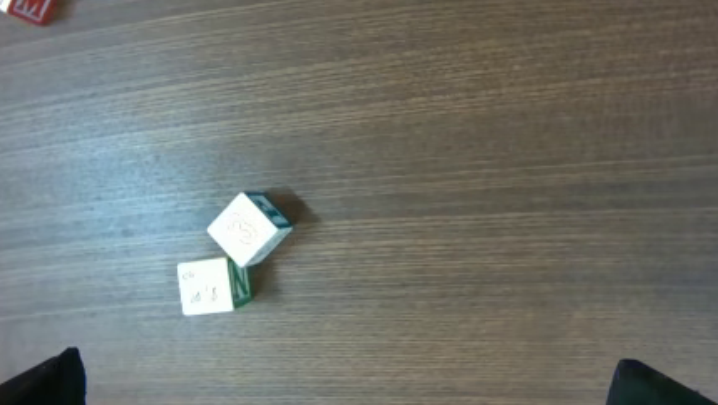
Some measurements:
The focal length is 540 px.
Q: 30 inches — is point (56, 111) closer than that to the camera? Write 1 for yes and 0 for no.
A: 1
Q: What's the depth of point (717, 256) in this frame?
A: 28.1 centimetres
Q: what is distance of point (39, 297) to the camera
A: 35.0 centimetres
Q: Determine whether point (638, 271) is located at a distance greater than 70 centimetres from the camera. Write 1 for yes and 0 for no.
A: 0
